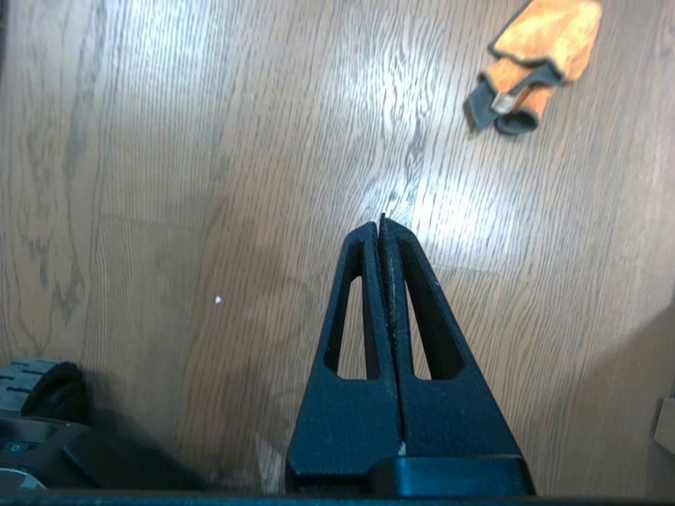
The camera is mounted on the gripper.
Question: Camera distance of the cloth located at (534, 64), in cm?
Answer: 51 centimeters

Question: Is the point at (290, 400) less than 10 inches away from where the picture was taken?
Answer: No

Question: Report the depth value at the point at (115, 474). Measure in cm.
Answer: 38 centimeters

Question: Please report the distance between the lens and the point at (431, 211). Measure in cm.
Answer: 56 centimeters

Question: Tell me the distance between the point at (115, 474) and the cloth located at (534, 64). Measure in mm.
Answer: 593 millimeters

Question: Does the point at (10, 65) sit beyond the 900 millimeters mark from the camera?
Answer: No

